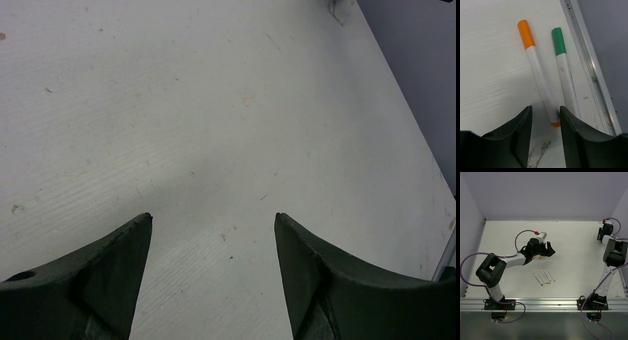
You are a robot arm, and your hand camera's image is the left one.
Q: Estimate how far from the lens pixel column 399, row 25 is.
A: Depth: 50.3 cm.
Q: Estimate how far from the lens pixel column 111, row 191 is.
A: Depth: 21.5 cm.
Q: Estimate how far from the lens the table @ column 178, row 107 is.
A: Depth: 26.1 cm.
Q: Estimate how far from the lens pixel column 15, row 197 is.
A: Depth: 18.3 cm.
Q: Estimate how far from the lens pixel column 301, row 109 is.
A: Depth: 35.1 cm.
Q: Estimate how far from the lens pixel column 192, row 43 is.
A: Depth: 28.4 cm.
